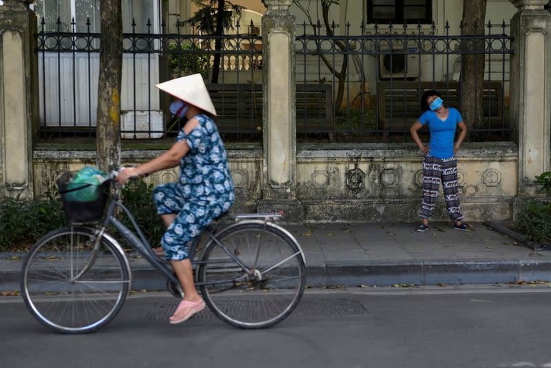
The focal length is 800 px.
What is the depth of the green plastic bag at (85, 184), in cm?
559.0
